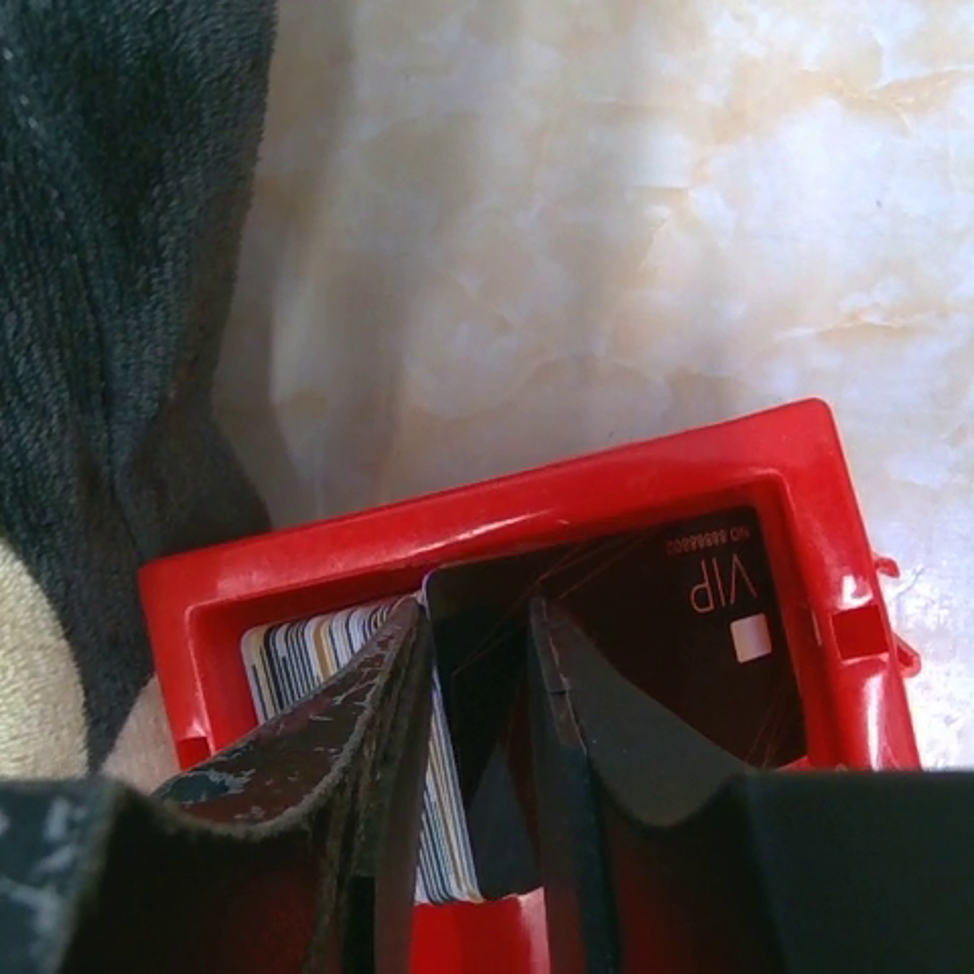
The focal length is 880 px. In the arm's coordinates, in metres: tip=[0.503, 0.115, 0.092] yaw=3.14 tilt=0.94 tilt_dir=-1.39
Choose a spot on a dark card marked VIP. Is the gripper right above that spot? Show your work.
Dark card marked VIP: at (703, 609)
Going straight down, the gripper lands at: (484, 613)
Gap right in the picture ≈ 0.036 m
Gap up in the picture ≈ 0.000 m
Picture right, in the arm's axes = (cos(yaw), sin(yaw)) = (cos(3.14), sin(3.14)) = (-1.000, 0.002)
Picture up, in the arm's axes = (-sin(yaw), cos(yaw)) = (-0.002, -1.000)
Move = gap right · picture right + gap up · picture up = 0.036 · (-1.000, 0.002) + 0.000 · (-0.002, -1.000) = (-0.036, 0.000) m
New position = tip + move = (0.503, 0.115) + (-0.036, 0.000) = (0.467, 0.115) m
Distance to move = √((-0.036)² + 0.000²) = 0.036 m
Lined up (within 0.02 m)? 0.036 ≥ 0.02, so no
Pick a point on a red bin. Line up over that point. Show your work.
Red bin: at (498, 508)
Going straight down, the gripper lands at: (484, 613)
Gap right in the picture ≈ 0.004 m
Gap up in the picture ≈ 0.017 m
Picture right, in the arm's axes = (cos(yaw), sin(yaw)) = (cos(3.14), sin(3.14)) = (-1.000, 0.002)
Picture up, in the arm's axes = (-sin(yaw), cos(yaw)) = (-0.002, -1.000)
Move = gap right · picture right + gap up · picture up = 0.004 · (-1.000, 0.002) + 0.017 · (-0.002, -1.000) = (-0.004, -0.017) m
New position = tip + move = (0.503, 0.115) + (-0.004, -0.017) = (0.499, 0.098) m
Distance to move = √((-0.004)² + (-0.017)²) = 0.017 m
Lined up before the move (within 0.02 m)? 0.017 < 0.02, so yes
